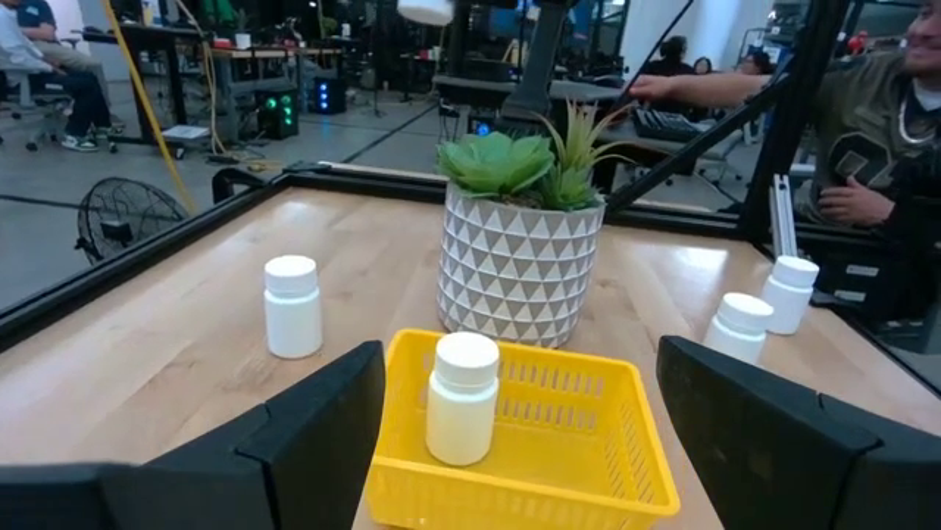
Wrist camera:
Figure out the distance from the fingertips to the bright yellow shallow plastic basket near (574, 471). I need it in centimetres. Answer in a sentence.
Measured from the fingertips, the bright yellow shallow plastic basket near (574, 471) is 20.8 cm away.
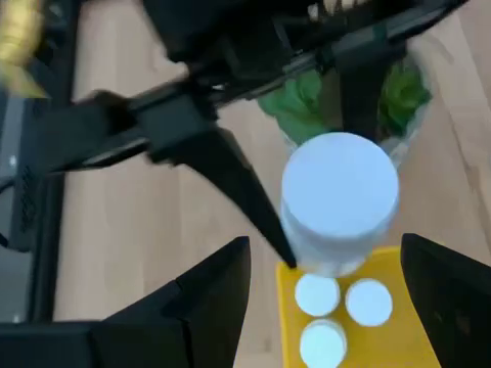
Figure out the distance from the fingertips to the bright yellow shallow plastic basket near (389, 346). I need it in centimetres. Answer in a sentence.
Measured from the fingertips, the bright yellow shallow plastic basket near (389, 346) is 26.2 cm away.
